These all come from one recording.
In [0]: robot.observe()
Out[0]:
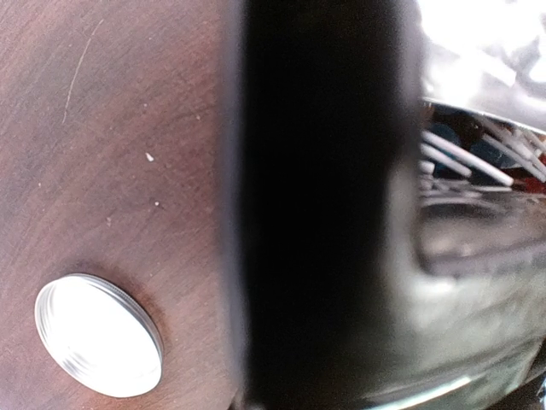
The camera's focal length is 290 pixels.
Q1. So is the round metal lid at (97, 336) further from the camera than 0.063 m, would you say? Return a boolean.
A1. true

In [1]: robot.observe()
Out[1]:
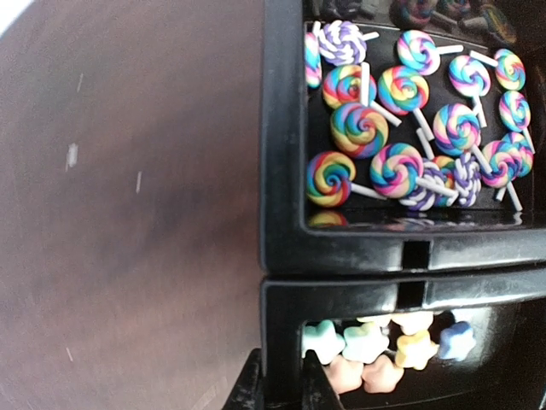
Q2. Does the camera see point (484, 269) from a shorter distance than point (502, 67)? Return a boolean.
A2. true

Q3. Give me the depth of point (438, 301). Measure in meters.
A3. approximately 0.063 m

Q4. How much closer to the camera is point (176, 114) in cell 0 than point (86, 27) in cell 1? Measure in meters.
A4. 0.022 m

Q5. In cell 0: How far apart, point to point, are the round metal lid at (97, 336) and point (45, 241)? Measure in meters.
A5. approximately 0.065 m

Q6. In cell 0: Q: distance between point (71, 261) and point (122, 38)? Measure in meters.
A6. approximately 0.120 m

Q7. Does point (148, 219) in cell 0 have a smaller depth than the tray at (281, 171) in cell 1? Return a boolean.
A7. false

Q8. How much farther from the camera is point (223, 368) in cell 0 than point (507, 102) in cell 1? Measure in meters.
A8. 0.038 m

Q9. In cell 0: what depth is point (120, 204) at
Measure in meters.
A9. approximately 0.124 m

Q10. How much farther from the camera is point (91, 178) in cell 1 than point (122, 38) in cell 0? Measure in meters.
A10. 0.039 m

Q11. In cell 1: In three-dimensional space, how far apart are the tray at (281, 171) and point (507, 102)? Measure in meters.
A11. approximately 0.137 m

